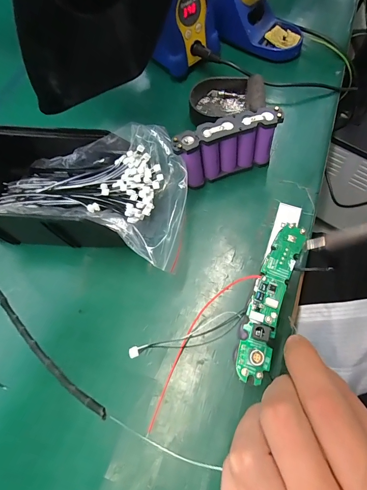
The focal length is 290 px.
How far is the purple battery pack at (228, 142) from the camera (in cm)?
33.3
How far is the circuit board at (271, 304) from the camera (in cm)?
21.3
